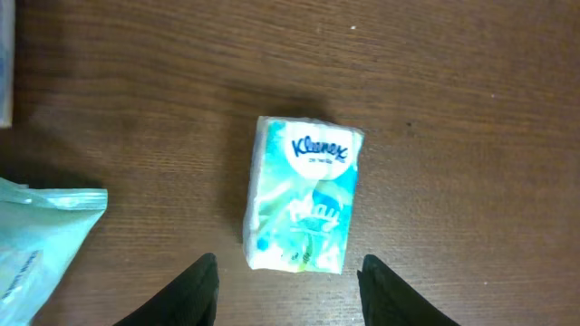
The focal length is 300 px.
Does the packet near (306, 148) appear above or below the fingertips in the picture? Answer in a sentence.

In the picture, the packet near (306, 148) is above the fingertips.

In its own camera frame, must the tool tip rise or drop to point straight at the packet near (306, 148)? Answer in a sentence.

Going by the hand-eye camera, the hand must shift toward the packet near (306, 148) up.

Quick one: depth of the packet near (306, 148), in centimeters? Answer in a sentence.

The packet near (306, 148) lies at roughly 13.1cm from the camera.

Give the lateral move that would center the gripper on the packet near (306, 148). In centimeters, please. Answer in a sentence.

The arm's lateral step to align the jaws with the packet near (306, 148) is 0.8cm to the right.

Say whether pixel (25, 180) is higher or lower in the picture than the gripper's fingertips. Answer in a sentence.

In the picture, pixel (25, 180) appears higher than the gripper's fingertips.

